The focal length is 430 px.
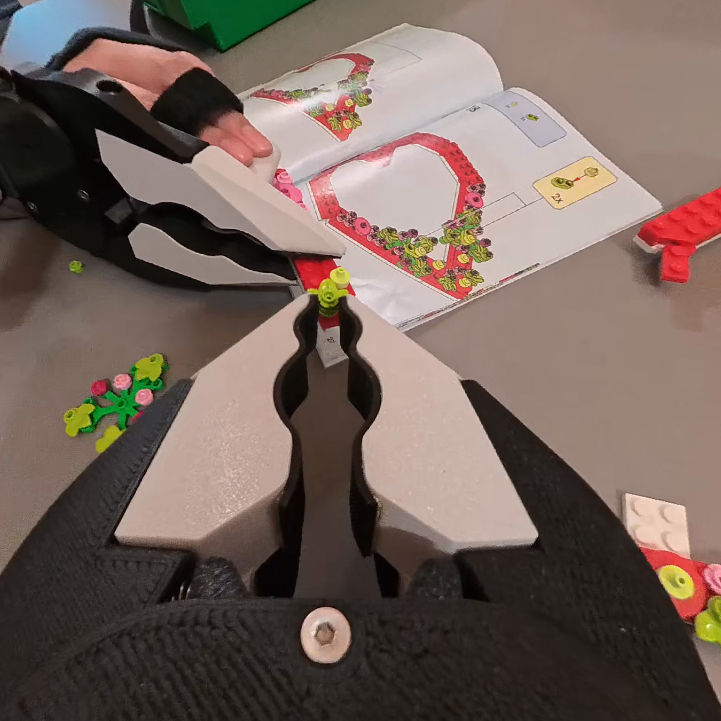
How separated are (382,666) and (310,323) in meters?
0.087

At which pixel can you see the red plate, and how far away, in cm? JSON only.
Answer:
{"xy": [308, 268], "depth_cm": 16.9}

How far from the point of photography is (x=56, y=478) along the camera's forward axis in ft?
0.594

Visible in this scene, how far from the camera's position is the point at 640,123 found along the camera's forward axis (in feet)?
0.763

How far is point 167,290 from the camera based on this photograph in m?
0.225

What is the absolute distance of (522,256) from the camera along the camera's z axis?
0.202 m

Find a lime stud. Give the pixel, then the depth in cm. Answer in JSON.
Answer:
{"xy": [340, 276], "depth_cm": 16.0}

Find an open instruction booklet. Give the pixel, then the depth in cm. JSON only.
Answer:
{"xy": [455, 179], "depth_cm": 22.6}

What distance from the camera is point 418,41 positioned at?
0.906 feet

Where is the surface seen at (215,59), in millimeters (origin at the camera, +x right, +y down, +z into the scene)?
(-126, -260, 345)

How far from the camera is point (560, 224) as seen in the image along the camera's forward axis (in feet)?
0.680

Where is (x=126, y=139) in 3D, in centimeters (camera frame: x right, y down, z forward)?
(-8.6, -8.1, 14.6)

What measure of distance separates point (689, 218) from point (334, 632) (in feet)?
0.679

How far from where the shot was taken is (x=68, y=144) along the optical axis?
0.153m

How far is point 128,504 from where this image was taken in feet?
0.224

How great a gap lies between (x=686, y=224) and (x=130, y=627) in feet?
0.726
